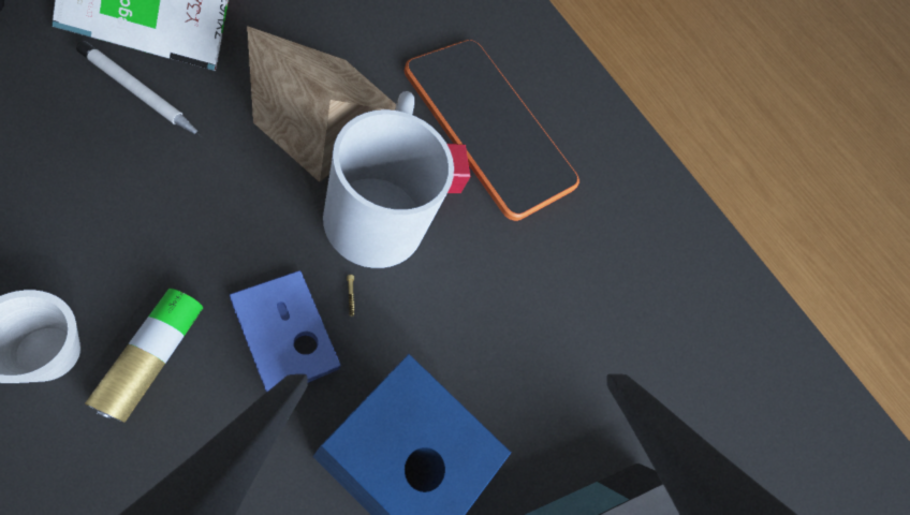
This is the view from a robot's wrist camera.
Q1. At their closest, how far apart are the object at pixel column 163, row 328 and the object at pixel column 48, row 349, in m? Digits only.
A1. 0.018

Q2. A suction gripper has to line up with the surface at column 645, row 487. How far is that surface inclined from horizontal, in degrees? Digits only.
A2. 68

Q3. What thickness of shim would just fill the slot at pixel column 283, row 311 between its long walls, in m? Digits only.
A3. 0.005

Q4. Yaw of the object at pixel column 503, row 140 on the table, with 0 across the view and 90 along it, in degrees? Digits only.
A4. 55

